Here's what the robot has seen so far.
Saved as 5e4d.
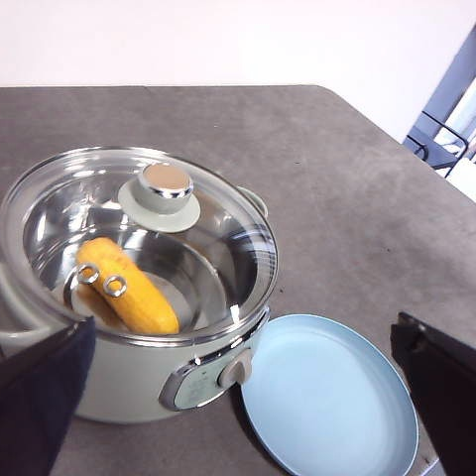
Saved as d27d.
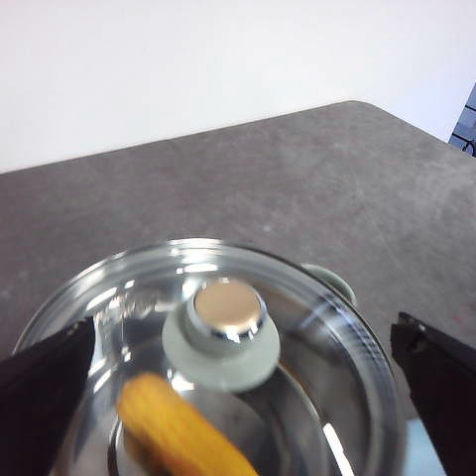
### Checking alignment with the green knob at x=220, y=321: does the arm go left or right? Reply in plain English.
That's left.

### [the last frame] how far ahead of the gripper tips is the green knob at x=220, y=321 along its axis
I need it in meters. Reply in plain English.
Something like 0.104 m.

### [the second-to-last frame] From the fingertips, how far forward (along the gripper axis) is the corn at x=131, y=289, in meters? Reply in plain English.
0.244 m from the fingertips.

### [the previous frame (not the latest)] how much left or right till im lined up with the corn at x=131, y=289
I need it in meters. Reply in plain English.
Roughly 0.101 m to the left.

